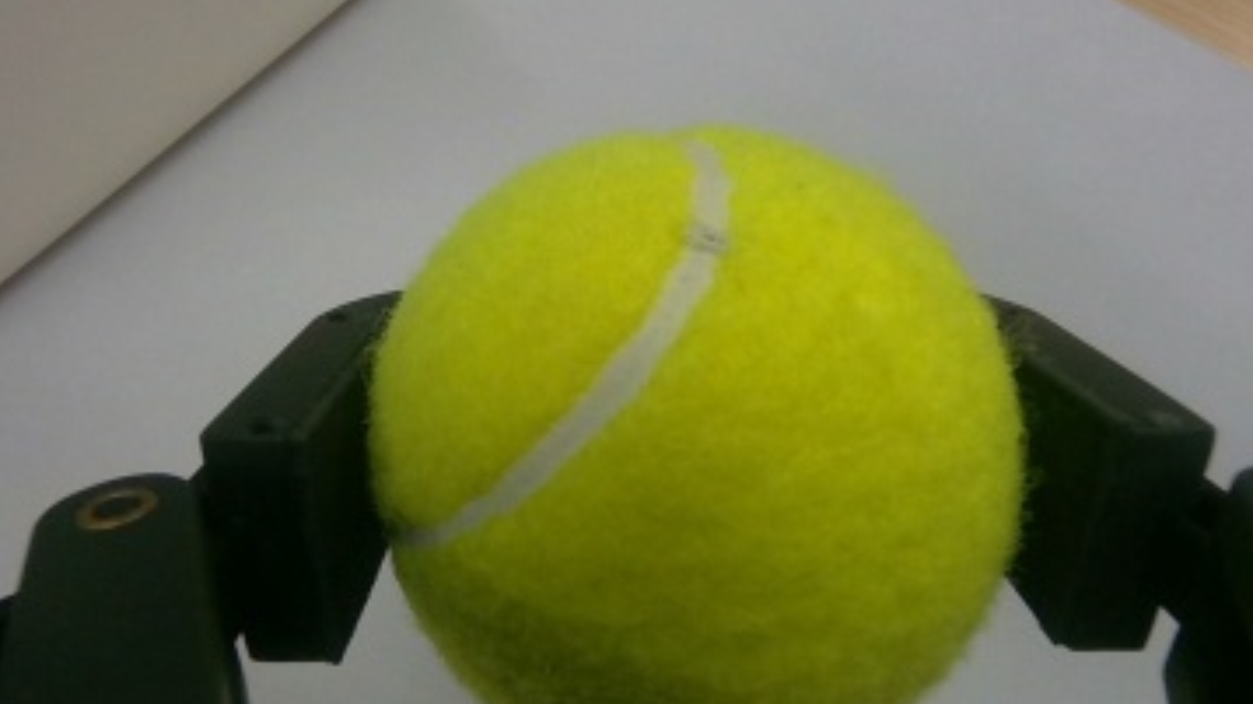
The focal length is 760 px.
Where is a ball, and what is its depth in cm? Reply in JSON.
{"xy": [694, 425], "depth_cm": 6.2}
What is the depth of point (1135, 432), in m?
0.071
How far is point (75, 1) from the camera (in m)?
0.208
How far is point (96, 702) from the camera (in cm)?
5.1
